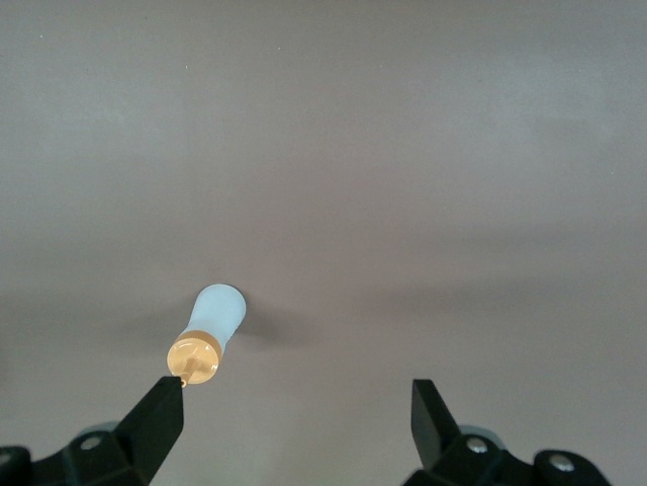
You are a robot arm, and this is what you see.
### how far till the fingertips are even with the sauce seen at (207, 333)
Give it in centimetres. Round it. Leave out the unit.
25

### I'm aiming for the sauce seen at (207, 333): left or right from here?
left

